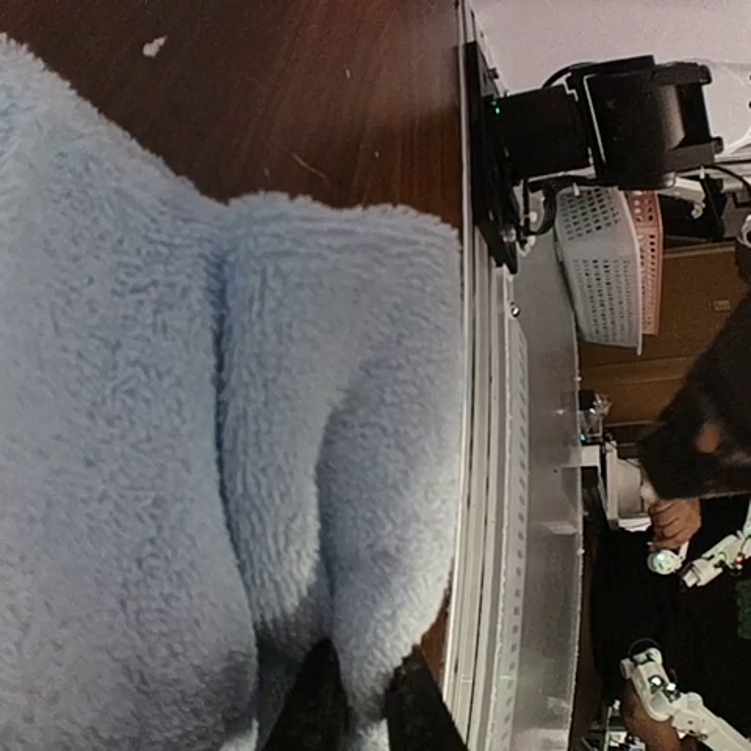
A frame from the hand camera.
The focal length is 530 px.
[request] If I want the fingers aimed exactly at the blue towel at (80, 393), how do I shift them without going forward?
(a) left by 3.8cm, up by 6.0cm (b) left by 3.8cm, down by 6.0cm (c) right by 3.8cm, down by 6.0cm (d) right by 3.8cm, up by 6.0cm
[reply] a
